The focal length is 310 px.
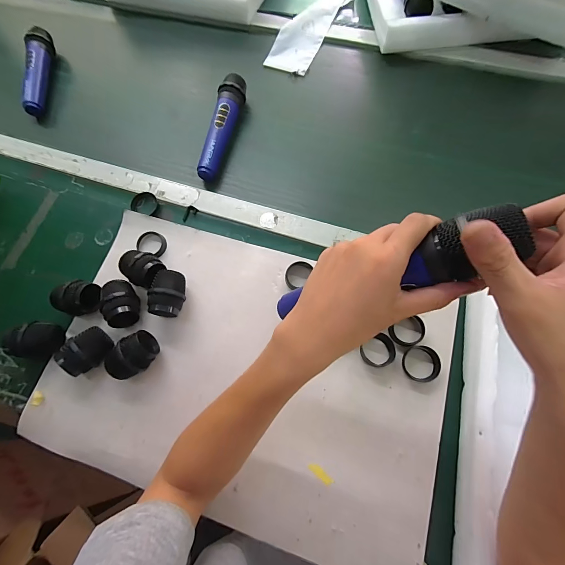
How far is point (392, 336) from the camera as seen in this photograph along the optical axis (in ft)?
1.308

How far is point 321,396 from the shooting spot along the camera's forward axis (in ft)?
1.288

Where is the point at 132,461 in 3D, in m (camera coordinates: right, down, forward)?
(-0.188, 0.223, 0.384)

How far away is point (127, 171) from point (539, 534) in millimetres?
671

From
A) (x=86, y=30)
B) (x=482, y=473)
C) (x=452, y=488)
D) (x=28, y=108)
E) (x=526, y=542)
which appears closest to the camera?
(x=526, y=542)

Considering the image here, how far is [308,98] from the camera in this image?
1.968ft

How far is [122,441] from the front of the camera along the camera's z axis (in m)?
0.393

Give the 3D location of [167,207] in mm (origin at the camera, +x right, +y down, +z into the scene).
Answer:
(-184, -121, 495)

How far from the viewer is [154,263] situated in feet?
1.391

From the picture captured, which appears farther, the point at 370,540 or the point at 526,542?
the point at 370,540

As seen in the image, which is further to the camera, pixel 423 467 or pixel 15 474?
pixel 15 474

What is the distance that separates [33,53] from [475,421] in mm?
953

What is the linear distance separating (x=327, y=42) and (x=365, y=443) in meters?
0.718

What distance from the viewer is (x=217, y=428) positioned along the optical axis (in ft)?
0.892

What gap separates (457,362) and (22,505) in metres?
0.942

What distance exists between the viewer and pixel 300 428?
38.3cm

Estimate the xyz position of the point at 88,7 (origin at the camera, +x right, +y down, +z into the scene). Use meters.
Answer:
(-0.463, -0.655, 0.734)

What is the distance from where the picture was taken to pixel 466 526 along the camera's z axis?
1.032 ft

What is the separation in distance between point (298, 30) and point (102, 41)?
443 millimetres

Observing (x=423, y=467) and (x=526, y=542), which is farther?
(x=423, y=467)

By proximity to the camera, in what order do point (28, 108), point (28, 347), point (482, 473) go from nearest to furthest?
point (482, 473) → point (28, 347) → point (28, 108)

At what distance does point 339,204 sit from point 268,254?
22.9cm

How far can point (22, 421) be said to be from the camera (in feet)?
1.340
